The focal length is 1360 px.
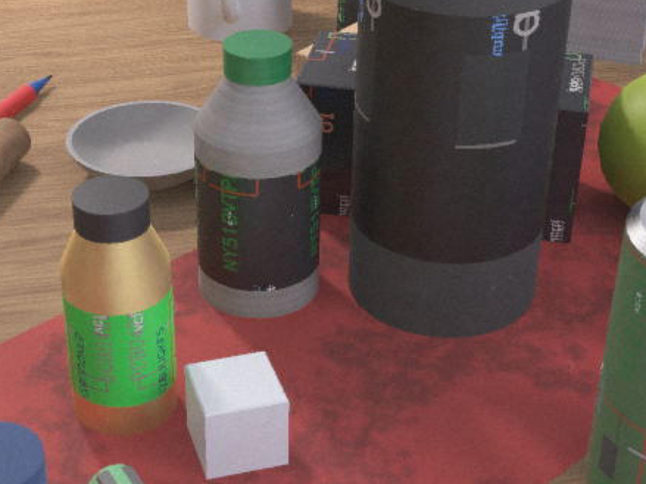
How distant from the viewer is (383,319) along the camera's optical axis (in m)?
0.627

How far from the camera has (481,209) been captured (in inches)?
22.99

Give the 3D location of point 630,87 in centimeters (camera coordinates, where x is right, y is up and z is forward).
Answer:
(15.2, 7.7, 69.1)

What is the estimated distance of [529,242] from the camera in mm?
610

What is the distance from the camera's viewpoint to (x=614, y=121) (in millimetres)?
685

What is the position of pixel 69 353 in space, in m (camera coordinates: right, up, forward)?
(-0.103, -0.046, 0.549)

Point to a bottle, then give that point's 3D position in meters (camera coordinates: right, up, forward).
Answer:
[118, 309], at (-0.079, -0.026, 0.522)

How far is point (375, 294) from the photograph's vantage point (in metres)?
0.624

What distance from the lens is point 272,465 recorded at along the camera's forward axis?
0.541m

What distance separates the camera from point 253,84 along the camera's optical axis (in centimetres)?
57.9

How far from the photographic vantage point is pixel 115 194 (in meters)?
0.520
